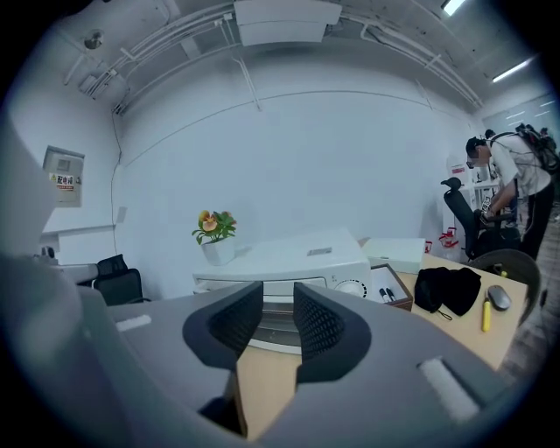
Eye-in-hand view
Q: Could you estimate how far the point at 189,216 is from the camera?
A: From where the picture was taken, the point at 189,216 is about 38.0 inches away.
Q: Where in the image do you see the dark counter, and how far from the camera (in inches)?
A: I can't find the dark counter in this picture.
Q: Tell me the distance from the camera to the toaster oven located at 297,256.
A: The estimated depth of the toaster oven located at 297,256 from the camera is 10.4 inches.
Q: What's the range from the camera to the point at 197,196?
A: Along the camera's viewing axis, the point at 197,196 is 37.7 inches out.
